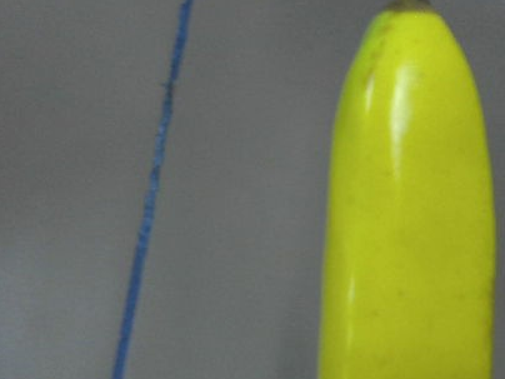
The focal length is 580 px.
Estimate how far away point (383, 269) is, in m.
0.12
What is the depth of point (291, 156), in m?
0.41
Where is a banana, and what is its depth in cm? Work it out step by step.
Location: (405, 348)
Edges: (326, 243), (494, 251)
Apparent span = sqrt((494 - 326)**2 + (251 - 243)**2) = 168 px
Physical span ~ 3.6 cm
Distance from the camera = focal length * physical span / apparent span = 580 * 3.6 / 168 = 12.4 cm
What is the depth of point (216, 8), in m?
0.42
